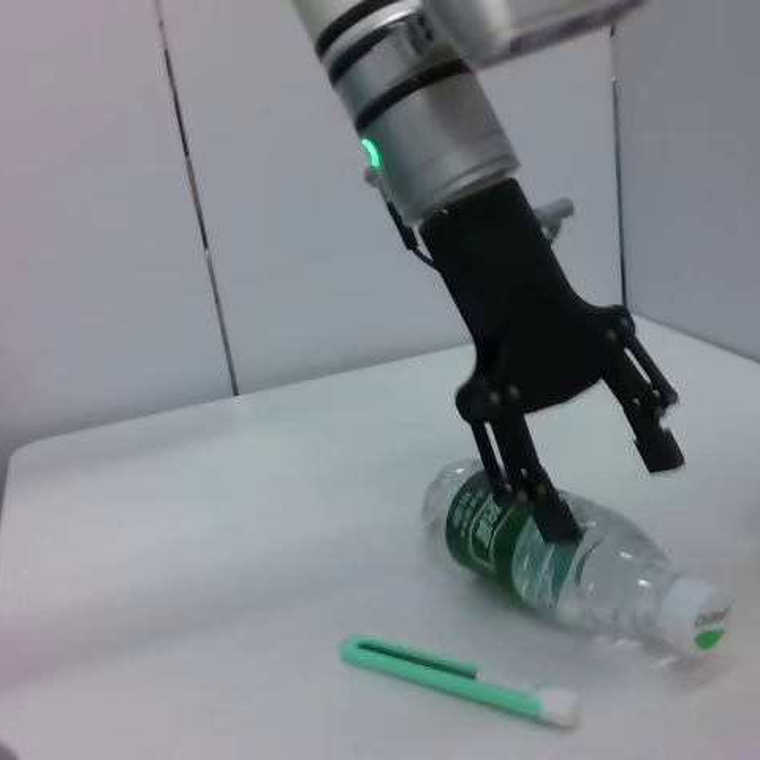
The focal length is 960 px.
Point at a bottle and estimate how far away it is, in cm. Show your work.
Position in the image: (578, 559)
Edges: (546, 620), (602, 506)
Size in pixels = sqrt((602 - 546)^2 + (620 - 506)^2) = 127 px
Actual size: about 6.2 cm
Depth = focal length * actual size / size in pixels = 960 * 6.2 / 127 = 46.9 cm
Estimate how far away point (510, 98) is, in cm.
88.3
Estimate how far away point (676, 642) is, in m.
0.425
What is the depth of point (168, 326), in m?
0.859
